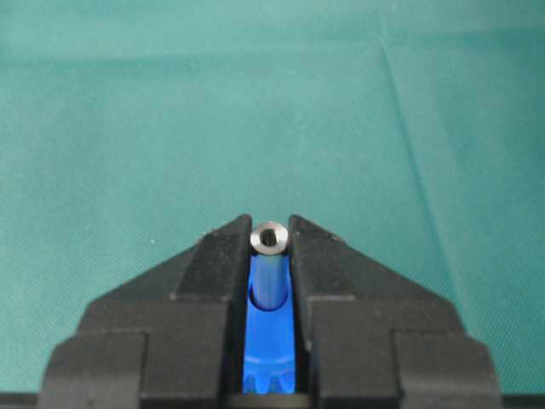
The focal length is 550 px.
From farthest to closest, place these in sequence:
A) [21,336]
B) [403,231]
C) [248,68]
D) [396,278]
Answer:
[248,68]
[403,231]
[21,336]
[396,278]

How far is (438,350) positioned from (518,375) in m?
0.17

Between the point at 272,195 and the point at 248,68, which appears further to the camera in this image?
the point at 248,68

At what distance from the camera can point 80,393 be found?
7.8cm

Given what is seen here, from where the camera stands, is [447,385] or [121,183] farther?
[121,183]

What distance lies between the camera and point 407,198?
10.48 inches

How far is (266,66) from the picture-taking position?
0.997 ft

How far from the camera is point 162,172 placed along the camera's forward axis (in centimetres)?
26.9

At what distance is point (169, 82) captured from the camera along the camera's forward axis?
0.30 meters

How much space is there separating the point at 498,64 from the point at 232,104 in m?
0.15

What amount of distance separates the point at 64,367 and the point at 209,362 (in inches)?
0.81

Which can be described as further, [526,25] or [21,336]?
[526,25]

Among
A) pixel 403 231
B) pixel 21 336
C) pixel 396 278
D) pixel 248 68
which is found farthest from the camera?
pixel 248 68

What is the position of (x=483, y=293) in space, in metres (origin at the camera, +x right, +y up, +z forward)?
(0.094, -0.036, 0.244)

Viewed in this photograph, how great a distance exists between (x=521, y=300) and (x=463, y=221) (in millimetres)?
43

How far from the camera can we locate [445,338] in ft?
0.27

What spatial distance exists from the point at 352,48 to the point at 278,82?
0.05 metres

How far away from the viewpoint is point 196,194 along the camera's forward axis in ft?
0.87

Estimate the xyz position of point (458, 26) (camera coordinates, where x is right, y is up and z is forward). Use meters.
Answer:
(0.111, 0.109, 0.323)

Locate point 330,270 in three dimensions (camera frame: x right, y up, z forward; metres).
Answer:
(0.012, -0.011, 0.110)

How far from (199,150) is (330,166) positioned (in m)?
0.07

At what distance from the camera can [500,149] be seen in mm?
282

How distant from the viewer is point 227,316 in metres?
0.10
